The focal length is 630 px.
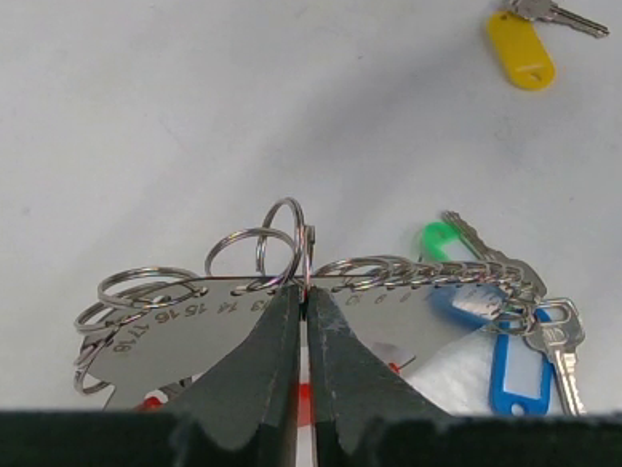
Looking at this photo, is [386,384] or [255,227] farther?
[255,227]

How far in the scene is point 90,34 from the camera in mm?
332

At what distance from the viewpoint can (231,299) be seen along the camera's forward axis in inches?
5.91

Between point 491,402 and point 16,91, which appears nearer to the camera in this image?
point 491,402

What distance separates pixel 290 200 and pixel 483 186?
8.5cm

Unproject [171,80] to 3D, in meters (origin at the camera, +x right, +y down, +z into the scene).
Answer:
(-0.070, -0.077, 0.314)

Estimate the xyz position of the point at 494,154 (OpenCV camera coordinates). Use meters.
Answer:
(0.082, -0.035, 0.281)

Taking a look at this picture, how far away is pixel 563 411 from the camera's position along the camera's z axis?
0.763ft

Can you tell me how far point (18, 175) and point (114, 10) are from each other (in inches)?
4.15

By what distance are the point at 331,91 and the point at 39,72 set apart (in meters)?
0.154

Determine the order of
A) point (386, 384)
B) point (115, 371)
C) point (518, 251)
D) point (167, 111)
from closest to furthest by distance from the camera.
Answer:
point (386, 384) → point (115, 371) → point (518, 251) → point (167, 111)

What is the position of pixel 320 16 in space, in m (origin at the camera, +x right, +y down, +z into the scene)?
(0.005, -0.112, 0.322)

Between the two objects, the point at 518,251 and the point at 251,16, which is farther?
the point at 251,16

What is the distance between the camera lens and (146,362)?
0.498 feet

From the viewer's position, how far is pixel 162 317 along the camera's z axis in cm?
14.7

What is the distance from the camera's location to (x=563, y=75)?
0.963ft

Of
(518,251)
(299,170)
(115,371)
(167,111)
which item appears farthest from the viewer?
(167,111)

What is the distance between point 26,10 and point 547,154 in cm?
28.5

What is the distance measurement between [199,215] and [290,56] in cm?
9.5

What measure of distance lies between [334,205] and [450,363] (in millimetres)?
83

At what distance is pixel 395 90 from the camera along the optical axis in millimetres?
299

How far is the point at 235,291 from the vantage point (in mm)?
149

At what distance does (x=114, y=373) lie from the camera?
150 millimetres
